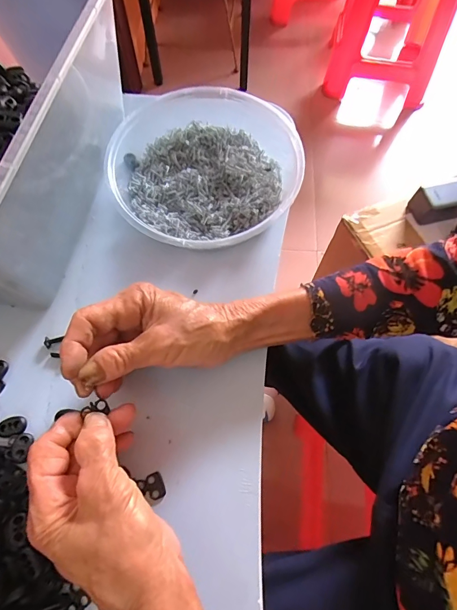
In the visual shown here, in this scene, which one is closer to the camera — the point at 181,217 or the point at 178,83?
the point at 181,217

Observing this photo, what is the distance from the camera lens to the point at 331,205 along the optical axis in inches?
67.57

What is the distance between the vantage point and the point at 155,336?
0.253m

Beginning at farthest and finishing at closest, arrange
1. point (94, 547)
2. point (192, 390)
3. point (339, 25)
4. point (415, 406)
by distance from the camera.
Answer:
point (339, 25), point (415, 406), point (192, 390), point (94, 547)

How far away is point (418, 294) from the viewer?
0.299m

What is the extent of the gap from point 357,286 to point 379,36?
2068 mm

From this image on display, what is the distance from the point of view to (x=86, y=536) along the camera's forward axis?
0.191 m

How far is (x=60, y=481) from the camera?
0.722 feet

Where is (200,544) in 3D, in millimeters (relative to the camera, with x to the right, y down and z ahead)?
(-20, 171, 263)

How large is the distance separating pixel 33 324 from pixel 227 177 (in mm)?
232

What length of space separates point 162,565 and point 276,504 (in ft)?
2.653

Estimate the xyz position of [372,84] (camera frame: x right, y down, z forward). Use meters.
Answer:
(0.556, -0.853, 1.421)

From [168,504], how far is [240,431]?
0.246 feet

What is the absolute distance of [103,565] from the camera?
0.187 m

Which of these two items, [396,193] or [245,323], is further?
[396,193]

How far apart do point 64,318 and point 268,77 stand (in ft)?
5.270

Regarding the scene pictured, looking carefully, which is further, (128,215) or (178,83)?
(178,83)

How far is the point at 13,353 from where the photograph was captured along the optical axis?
32.0cm

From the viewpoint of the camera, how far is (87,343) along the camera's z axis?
250mm

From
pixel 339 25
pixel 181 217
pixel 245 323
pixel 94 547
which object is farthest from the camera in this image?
pixel 339 25

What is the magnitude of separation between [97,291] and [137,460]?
0.516 feet

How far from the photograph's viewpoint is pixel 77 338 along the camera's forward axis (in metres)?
0.247

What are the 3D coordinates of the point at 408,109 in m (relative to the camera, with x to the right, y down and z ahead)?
(0.715, -0.778, 1.461)
